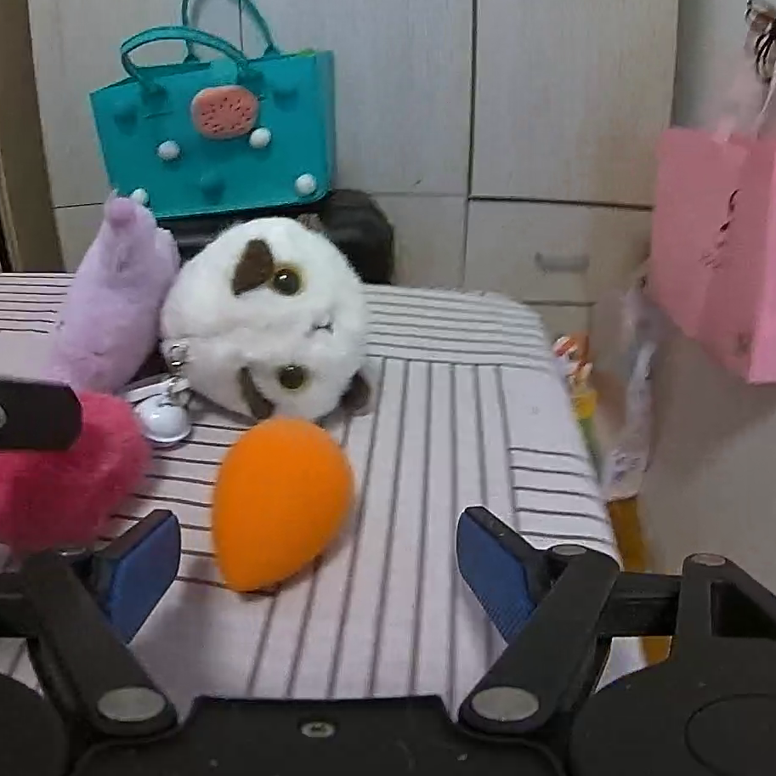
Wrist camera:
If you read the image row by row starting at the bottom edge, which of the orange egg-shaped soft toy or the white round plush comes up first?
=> The orange egg-shaped soft toy
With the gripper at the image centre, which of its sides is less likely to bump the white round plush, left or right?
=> Right
